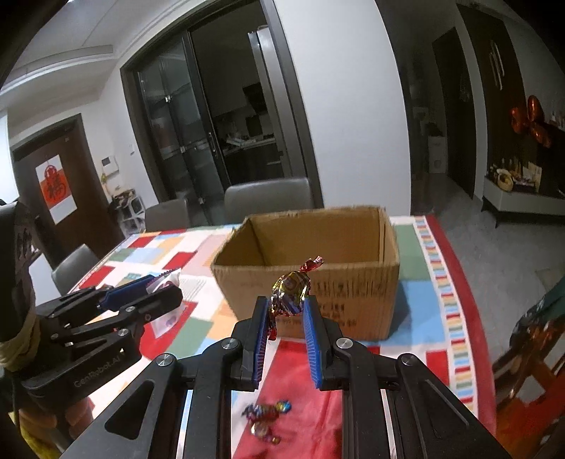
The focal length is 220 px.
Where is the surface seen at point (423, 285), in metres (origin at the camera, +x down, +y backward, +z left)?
(0.078, -0.341, -0.254)

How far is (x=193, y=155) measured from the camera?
5.321ft

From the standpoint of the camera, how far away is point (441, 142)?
2.341m

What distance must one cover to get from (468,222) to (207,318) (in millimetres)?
2246

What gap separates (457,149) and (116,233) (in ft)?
14.102

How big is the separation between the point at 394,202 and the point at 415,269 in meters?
1.046

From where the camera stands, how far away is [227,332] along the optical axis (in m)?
0.362

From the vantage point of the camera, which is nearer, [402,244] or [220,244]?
[402,244]

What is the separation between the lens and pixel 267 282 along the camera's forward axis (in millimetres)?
254

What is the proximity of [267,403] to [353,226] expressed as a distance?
29.8cm

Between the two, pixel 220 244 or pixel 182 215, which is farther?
pixel 182 215

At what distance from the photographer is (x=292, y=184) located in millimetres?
713

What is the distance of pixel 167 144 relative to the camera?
1.616 meters

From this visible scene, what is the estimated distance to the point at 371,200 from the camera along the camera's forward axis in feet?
4.328

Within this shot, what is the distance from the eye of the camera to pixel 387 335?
0.887 ft

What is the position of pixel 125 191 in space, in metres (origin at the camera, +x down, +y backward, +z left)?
(-0.556, -1.821, 1.711)

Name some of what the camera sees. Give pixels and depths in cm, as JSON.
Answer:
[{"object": "cardboard box", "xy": [359, 297], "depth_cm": 23.1}, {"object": "foil candy", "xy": [290, 290], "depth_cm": 12.6}]

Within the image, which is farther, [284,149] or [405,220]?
[284,149]
